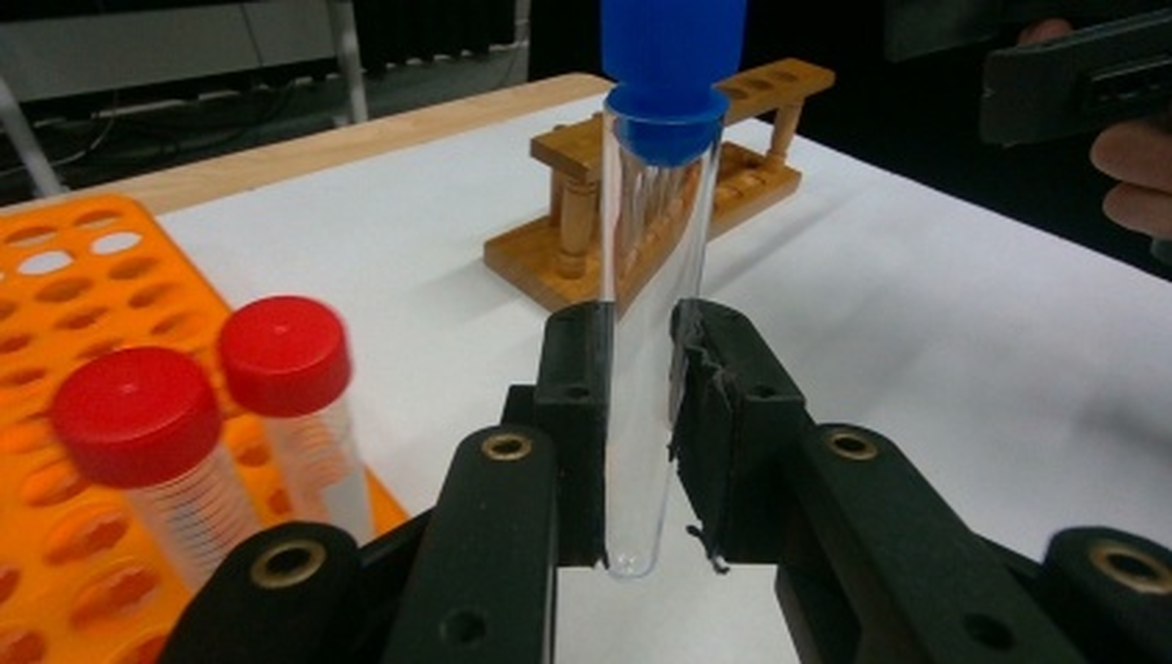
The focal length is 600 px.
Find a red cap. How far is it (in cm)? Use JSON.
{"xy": [136, 408], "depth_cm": 8.7}
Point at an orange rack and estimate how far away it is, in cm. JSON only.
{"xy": [103, 289], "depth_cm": 21.8}
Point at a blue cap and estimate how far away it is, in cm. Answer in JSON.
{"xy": [670, 37], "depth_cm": 5.3}
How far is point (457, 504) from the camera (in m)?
0.062
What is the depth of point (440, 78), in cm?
227.7
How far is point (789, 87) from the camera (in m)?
0.364
